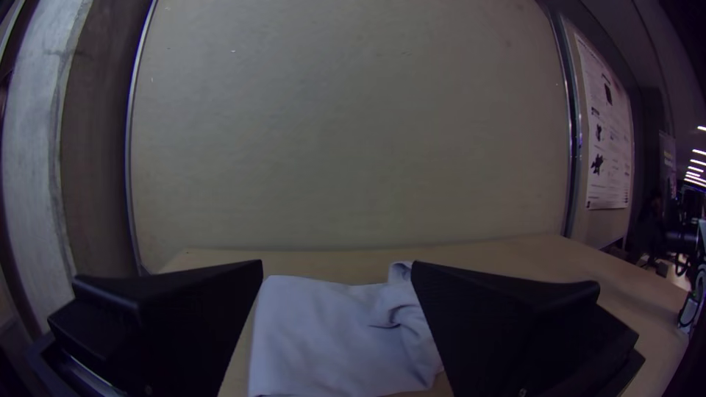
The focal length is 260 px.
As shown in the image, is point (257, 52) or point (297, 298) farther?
point (257, 52)

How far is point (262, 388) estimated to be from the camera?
6.94 inches

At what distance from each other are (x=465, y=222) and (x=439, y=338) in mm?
655

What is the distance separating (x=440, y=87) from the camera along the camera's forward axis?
57.2 cm

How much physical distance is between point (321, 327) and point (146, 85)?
0.661m

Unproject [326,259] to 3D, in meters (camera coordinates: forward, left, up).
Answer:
(0.474, 0.021, -0.110)

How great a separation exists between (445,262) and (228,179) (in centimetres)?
49.9

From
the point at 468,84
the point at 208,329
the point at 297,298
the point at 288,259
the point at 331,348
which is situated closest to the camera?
the point at 208,329

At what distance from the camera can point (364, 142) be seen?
0.568 m

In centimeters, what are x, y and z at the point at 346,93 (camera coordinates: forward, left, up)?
(54.2, -2.0, 24.5)

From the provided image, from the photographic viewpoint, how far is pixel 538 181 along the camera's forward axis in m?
0.681

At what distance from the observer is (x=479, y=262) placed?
46.9cm

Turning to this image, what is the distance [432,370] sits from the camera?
0.663ft

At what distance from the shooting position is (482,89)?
590mm

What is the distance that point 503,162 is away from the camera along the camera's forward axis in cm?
64.1

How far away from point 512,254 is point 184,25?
100.3 centimetres

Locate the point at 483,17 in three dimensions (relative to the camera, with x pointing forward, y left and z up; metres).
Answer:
(0.548, -0.469, 0.593)

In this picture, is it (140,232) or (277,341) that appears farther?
(140,232)

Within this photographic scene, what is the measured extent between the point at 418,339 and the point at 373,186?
15.45 inches

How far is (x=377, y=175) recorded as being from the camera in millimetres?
587

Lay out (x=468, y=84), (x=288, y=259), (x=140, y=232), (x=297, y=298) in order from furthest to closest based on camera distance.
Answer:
(x=468, y=84) → (x=140, y=232) → (x=288, y=259) → (x=297, y=298)

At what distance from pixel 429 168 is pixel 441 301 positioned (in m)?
0.571

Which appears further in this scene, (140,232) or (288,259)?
(140,232)
